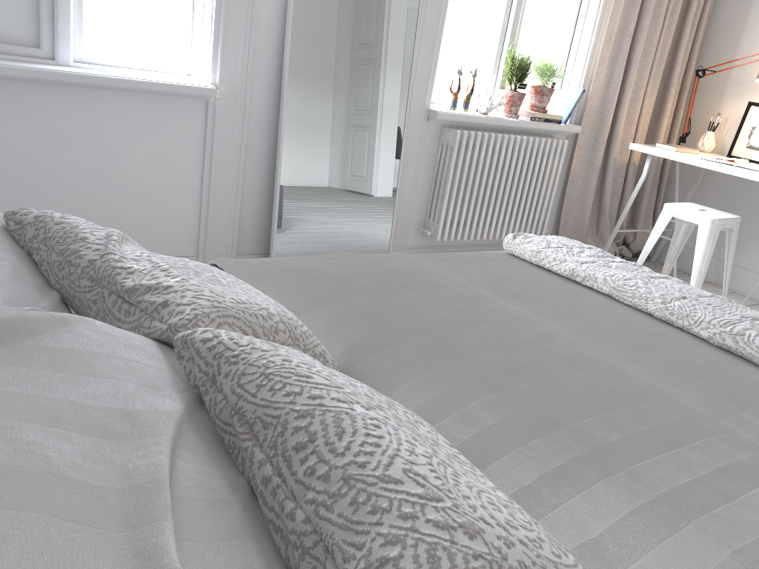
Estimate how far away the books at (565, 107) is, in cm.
385.5
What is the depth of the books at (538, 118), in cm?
378.3
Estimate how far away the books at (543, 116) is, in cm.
376.8
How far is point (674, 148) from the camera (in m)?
3.845
